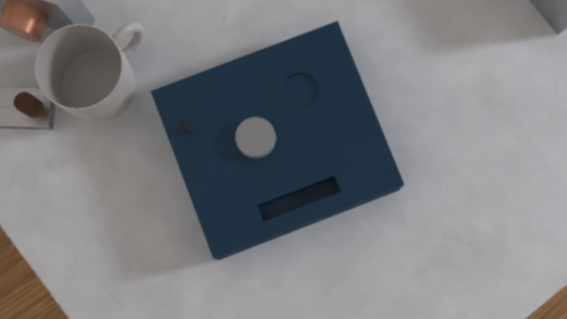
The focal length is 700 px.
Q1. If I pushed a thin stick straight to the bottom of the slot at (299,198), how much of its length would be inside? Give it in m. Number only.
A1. 0.020

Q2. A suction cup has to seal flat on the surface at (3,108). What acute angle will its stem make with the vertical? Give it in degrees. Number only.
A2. 0

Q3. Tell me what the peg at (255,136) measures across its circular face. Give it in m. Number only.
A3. 0.037

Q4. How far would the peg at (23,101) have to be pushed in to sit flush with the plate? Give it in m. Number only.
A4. 0.025

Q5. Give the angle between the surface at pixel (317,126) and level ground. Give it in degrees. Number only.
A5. 0

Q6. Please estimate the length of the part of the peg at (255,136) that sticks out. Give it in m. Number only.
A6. 0.010

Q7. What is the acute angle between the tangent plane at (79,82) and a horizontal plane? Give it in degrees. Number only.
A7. 0

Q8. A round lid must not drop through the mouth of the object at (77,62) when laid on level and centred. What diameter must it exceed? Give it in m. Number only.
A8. 0.078

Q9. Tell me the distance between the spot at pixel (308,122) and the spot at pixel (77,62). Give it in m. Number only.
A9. 0.244

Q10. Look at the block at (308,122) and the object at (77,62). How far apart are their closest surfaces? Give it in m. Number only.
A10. 0.023

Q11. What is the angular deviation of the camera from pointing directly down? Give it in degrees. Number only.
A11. 11

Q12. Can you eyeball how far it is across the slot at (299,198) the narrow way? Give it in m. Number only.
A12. 0.017

